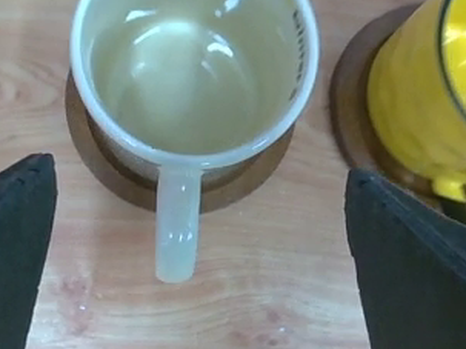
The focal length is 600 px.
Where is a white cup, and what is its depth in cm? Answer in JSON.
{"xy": [194, 43], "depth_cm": 29.0}
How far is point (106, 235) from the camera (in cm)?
27.8
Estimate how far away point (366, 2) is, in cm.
31.4
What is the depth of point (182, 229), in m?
0.200
